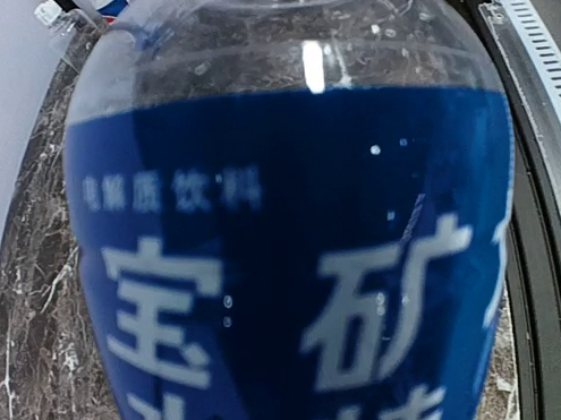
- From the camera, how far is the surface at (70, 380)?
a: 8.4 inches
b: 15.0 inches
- b
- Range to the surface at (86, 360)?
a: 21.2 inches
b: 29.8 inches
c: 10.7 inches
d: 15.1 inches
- d
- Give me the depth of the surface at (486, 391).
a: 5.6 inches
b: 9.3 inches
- b
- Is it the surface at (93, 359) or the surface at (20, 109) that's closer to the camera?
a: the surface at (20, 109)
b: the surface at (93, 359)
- b
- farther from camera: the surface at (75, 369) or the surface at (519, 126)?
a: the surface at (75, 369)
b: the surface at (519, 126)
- a
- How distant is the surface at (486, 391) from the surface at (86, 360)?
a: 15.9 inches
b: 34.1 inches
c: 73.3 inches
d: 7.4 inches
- a
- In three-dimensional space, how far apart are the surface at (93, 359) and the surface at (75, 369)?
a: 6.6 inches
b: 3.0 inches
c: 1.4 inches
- c
